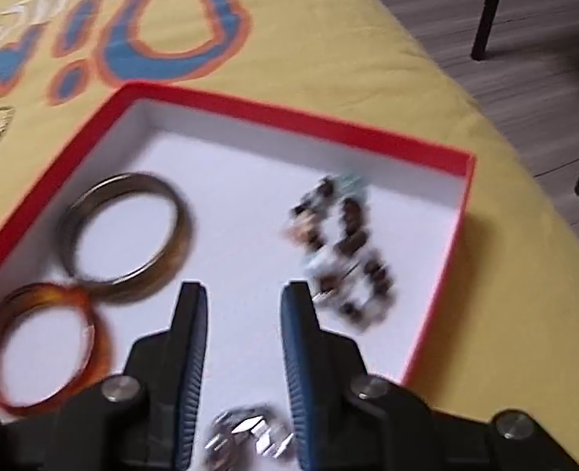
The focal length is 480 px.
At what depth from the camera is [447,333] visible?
0.199 m

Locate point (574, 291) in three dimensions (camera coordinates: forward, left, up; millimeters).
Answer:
(207, -140, -31)

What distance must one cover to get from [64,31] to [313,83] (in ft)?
0.798

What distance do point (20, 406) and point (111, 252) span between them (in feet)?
0.311

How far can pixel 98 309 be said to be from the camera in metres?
0.223

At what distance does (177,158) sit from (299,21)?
0.165 m

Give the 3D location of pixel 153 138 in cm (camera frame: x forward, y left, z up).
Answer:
(28.5, 8.4, 5.9)

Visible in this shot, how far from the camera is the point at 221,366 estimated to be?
0.204m

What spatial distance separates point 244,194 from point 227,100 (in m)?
0.050

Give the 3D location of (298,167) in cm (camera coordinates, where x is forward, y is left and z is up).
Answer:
(25.5, -0.5, 3.6)

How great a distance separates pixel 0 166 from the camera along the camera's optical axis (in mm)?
291

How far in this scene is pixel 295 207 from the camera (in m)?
0.228

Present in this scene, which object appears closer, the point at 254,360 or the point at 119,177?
the point at 254,360

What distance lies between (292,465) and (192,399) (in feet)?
0.361

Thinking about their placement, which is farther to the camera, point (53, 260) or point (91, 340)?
point (53, 260)

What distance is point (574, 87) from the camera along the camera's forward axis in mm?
934

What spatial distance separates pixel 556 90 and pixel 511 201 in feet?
2.954

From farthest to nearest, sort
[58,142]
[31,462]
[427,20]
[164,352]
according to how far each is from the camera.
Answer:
[427,20], [58,142], [164,352], [31,462]

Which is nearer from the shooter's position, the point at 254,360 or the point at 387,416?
the point at 387,416

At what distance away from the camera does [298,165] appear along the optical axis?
25.4 centimetres

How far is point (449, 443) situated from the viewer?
7.0 centimetres

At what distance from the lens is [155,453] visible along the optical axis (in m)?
0.070

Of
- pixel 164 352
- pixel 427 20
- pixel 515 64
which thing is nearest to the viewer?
pixel 164 352
